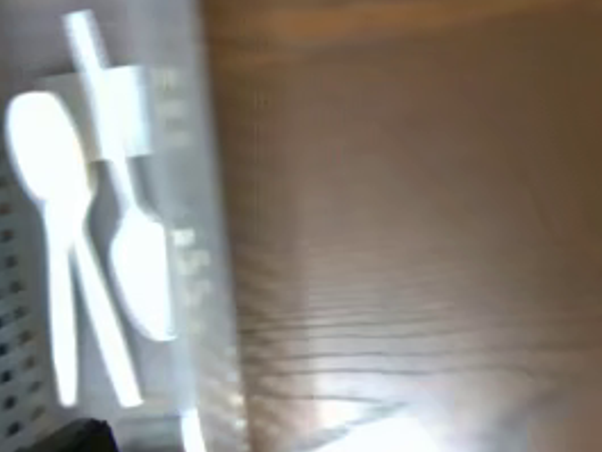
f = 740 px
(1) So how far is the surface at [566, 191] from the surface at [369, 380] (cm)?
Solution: Close to 14 centimeters.
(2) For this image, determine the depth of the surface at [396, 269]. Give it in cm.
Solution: 37 centimeters from the camera.
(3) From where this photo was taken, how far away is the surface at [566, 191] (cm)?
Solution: That's 34 centimeters.
